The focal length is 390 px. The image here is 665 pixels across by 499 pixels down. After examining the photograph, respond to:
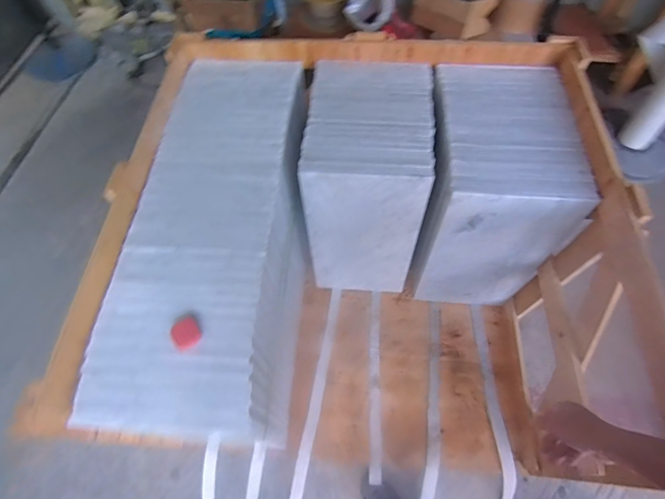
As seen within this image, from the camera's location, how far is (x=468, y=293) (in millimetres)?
1322

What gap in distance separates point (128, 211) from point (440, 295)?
3.310 ft

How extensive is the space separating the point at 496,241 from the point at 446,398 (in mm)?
513

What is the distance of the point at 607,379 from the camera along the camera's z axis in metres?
1.349

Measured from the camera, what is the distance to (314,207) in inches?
39.40

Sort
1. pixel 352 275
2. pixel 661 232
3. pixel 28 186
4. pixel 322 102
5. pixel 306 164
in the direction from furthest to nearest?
pixel 28 186, pixel 661 232, pixel 352 275, pixel 322 102, pixel 306 164

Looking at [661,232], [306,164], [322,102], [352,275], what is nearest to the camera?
[306,164]

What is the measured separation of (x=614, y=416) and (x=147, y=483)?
1592mm

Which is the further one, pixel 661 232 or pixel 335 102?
pixel 661 232

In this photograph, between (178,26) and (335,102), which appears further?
(178,26)

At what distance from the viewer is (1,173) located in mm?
2032

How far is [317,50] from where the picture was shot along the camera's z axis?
1.074 m

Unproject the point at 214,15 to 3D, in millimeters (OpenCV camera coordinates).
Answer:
(-575, -1142, 1891)

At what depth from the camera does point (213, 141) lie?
956 mm

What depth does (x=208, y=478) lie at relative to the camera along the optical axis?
1203mm

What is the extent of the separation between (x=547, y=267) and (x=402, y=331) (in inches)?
19.20

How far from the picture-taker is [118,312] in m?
0.737

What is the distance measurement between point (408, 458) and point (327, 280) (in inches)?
24.05

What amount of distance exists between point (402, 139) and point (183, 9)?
1.812 metres

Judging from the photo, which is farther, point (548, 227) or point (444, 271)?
point (444, 271)

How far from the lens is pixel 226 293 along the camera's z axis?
2.502 ft

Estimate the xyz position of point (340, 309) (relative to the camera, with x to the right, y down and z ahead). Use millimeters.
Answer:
(28, 212, 1375)

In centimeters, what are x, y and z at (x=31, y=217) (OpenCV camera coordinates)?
(-153.6, -16.4, 197.4)
